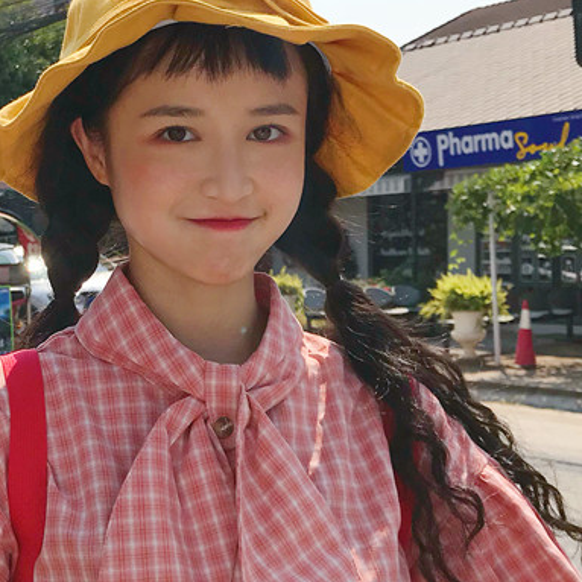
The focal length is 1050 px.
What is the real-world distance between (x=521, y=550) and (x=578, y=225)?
432 inches

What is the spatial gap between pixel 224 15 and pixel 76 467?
54cm

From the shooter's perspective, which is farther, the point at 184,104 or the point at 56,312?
the point at 56,312

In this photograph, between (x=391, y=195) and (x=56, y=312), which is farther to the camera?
(x=391, y=195)

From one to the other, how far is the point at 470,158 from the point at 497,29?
736cm

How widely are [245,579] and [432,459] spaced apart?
0.31 metres

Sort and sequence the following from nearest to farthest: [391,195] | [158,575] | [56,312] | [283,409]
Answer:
[158,575] → [283,409] → [56,312] → [391,195]

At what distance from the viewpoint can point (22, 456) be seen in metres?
1.13

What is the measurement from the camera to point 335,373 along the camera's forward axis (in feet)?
4.64

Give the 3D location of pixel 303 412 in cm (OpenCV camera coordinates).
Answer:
(1, 15, 132)

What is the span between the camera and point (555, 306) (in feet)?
58.4

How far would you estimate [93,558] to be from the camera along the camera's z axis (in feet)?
3.64

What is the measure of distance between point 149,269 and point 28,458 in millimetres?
341

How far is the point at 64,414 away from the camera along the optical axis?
3.87 ft

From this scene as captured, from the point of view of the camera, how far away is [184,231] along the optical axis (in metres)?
1.29

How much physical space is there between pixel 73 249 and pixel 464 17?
990 inches

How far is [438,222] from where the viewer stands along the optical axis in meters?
18.6

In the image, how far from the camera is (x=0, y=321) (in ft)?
26.0

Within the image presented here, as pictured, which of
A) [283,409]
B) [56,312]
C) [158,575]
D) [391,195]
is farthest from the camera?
[391,195]

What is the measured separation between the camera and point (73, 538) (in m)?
1.11

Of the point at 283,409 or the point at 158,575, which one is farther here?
the point at 283,409

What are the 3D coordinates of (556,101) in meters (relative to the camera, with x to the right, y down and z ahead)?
(3.95, -2.83, 15.94)

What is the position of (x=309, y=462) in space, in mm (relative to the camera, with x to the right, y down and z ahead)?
(22, 207, 1275)
